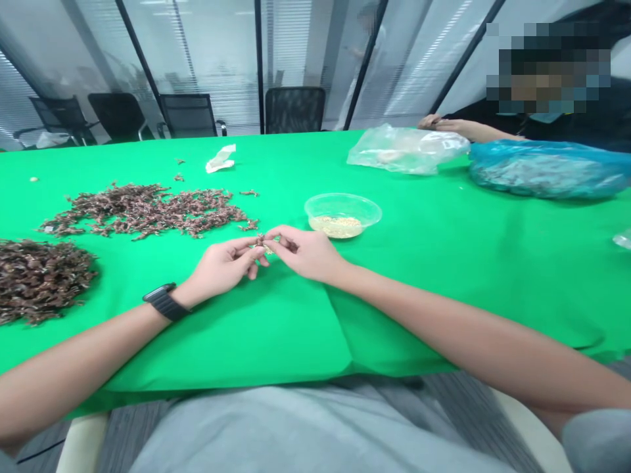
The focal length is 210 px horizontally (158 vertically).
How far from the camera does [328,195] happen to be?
0.43 meters

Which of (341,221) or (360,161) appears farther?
(360,161)

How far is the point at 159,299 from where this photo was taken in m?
0.21

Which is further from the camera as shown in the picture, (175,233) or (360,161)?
(360,161)

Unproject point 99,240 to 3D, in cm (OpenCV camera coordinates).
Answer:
(-43.5, 1.1, 32.8)

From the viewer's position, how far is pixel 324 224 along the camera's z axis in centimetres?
45.3

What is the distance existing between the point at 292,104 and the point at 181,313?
172.0 centimetres

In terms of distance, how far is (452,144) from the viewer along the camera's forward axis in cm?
64.9

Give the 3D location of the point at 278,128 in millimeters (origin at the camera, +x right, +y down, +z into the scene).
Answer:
(-263, -1030, 1462)

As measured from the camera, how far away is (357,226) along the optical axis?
458 millimetres

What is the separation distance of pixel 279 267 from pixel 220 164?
0.56 meters

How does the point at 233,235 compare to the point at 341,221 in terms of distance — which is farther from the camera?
the point at 341,221

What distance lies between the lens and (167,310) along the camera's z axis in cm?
21.2

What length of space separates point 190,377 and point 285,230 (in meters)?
0.26

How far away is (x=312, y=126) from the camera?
1520mm

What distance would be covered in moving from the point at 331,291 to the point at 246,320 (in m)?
0.14

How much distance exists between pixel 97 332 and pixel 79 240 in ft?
1.03

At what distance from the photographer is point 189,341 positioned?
0.23 meters

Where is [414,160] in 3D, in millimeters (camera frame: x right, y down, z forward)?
(278, -296, 699)

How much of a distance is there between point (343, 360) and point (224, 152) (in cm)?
74.3

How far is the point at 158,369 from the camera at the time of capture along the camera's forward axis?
20.1 cm
